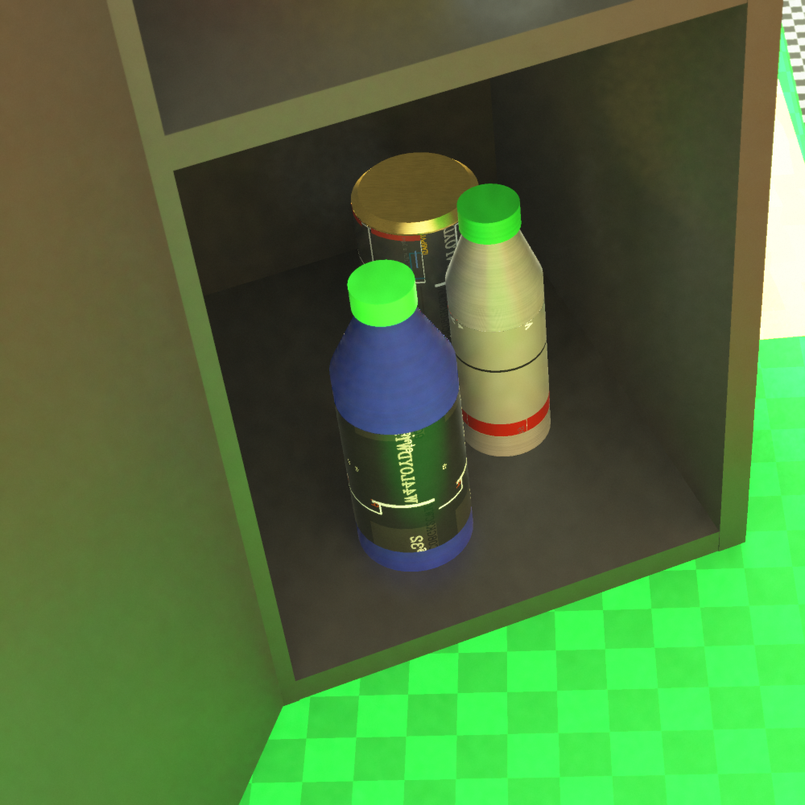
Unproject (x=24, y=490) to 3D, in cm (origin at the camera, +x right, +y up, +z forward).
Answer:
(-12.0, -2.8, 54.0)

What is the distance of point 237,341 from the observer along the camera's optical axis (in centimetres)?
97.9

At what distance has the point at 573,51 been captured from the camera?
0.619 m

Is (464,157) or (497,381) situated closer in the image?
(497,381)

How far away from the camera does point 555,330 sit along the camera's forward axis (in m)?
0.959

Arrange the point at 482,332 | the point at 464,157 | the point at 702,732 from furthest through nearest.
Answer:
the point at 464,157 > the point at 482,332 > the point at 702,732

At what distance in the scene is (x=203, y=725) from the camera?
2.352ft

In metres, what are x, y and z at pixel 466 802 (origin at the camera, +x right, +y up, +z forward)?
(0.029, -0.181, 0.767)

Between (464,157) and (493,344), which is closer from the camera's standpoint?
(493,344)

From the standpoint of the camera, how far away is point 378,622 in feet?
2.706

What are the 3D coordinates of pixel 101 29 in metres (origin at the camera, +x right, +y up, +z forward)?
(-0.096, 0.119, 0.539)

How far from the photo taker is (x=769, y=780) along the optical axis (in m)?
0.760

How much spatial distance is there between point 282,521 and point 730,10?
0.364m

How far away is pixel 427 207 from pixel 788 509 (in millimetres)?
241

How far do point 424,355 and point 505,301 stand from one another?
0.075 metres

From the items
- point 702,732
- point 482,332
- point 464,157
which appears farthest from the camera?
point 464,157

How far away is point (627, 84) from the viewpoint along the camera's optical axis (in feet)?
2.539

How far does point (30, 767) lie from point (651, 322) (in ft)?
1.319

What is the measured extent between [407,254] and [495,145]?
181 millimetres

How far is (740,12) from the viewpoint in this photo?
64.0cm

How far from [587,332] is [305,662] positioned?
26.2 cm

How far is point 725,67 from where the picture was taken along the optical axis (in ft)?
2.190
